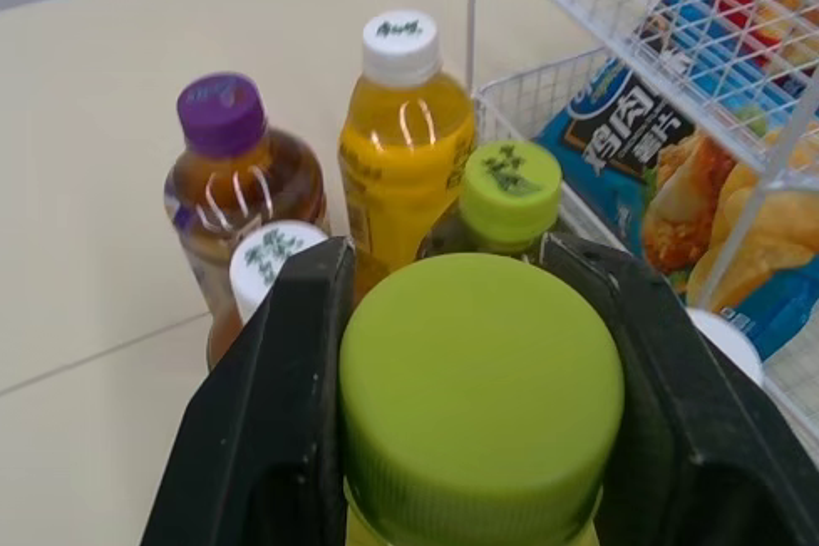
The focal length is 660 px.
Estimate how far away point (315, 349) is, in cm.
6.6
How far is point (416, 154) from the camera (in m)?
0.258
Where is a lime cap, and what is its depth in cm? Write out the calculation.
Location: (481, 396)
Endpoints: (345, 422), (620, 422)
Span in the image = 620 − 345 = 275 px
Actual span ≈ 2.7 cm
Distance = focal length × actual span / span in the image = 660 × 2.7 / 275 = 6.5 cm
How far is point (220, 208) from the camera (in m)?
0.240
